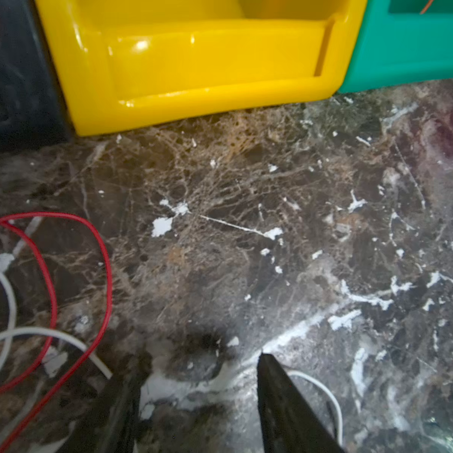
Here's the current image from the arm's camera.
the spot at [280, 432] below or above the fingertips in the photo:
Below.
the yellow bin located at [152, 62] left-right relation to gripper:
Left.
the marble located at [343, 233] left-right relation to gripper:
Right.
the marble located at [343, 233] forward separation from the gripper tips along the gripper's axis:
6.0 centimeters.
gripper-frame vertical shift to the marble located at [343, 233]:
Up by 2.2 centimeters.
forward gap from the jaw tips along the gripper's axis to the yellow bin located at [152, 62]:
3.7 centimeters.
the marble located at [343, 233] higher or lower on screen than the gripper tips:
Higher.
